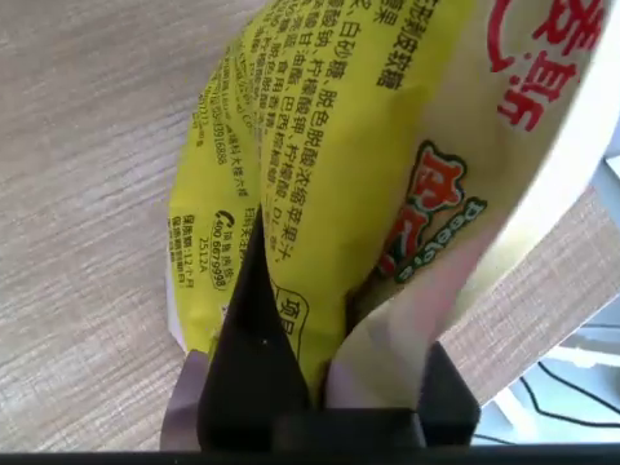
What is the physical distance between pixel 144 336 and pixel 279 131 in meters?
0.135

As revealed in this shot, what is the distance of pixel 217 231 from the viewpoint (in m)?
0.110

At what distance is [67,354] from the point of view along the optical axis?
0.162 m

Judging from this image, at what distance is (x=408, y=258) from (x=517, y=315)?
0.194 metres

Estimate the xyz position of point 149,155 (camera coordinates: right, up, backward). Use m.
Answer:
(-0.071, 0.034, -0.180)

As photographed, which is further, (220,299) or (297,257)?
(220,299)

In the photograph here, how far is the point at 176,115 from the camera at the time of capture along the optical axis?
0.609 ft

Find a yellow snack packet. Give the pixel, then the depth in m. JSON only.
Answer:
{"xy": [373, 155], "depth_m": 0.061}

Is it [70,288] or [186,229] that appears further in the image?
[70,288]

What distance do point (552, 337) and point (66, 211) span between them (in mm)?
251

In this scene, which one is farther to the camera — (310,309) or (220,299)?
(220,299)

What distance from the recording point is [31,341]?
6.21 inches

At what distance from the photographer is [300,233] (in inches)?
2.69

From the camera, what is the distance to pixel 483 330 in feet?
0.736

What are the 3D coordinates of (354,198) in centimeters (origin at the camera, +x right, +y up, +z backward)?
(0.6, 0.5, -6.3)

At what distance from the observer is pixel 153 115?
18.2cm

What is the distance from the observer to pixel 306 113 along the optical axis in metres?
0.066

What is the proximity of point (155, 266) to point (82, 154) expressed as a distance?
5.8 cm
